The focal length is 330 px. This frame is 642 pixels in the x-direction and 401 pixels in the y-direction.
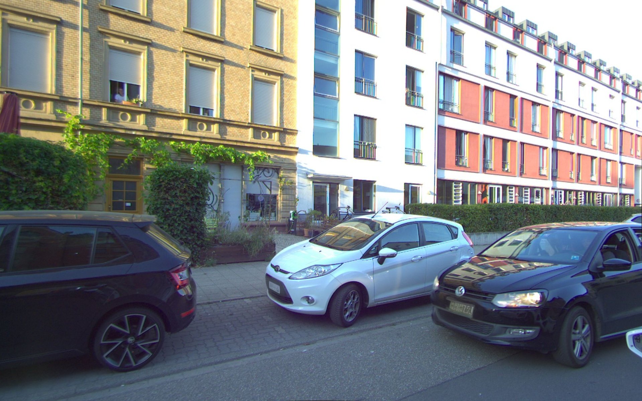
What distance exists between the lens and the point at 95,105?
12.5 meters

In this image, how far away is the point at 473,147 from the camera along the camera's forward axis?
24.2 m

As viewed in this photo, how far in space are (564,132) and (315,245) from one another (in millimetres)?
35464

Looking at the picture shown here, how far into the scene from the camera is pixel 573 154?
32.1 metres

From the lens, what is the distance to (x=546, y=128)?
96.8 ft

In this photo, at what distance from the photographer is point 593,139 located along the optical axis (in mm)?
34264

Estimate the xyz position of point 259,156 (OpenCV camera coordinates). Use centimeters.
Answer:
(-297, -207, 1526)

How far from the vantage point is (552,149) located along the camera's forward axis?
30314mm

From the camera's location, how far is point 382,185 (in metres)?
19.7

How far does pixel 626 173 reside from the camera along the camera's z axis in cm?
3888

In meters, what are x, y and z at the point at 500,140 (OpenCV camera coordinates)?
(14.17, -4.81, 26.35)

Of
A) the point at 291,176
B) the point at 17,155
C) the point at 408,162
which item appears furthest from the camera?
the point at 408,162

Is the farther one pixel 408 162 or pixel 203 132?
pixel 408 162

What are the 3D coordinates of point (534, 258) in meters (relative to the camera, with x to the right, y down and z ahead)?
(2.60, 0.66, 4.05)

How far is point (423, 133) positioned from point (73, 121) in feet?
59.9

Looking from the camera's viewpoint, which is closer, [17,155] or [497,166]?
[17,155]

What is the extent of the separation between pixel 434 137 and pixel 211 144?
574 inches

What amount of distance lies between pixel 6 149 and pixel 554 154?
36.6 metres

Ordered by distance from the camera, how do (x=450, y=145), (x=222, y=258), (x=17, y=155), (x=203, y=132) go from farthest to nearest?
1. (x=450, y=145)
2. (x=203, y=132)
3. (x=222, y=258)
4. (x=17, y=155)

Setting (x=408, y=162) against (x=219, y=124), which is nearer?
(x=219, y=124)

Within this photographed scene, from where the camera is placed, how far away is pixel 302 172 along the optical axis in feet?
55.3

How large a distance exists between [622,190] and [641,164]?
6.88 m

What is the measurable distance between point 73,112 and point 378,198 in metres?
14.7
